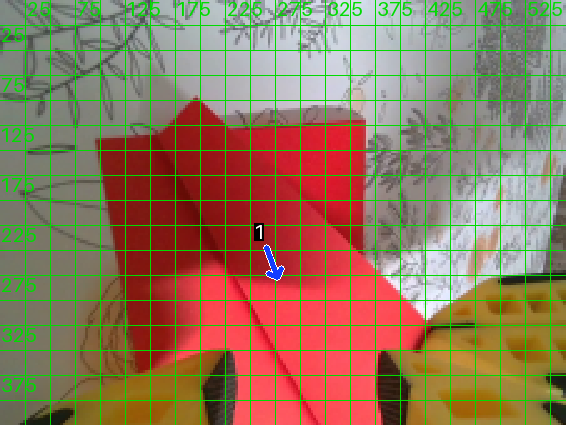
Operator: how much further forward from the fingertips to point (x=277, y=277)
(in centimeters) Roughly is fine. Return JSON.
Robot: {"result_cm": 2}
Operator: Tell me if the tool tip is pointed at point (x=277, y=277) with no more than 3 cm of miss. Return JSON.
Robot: {"result": true}
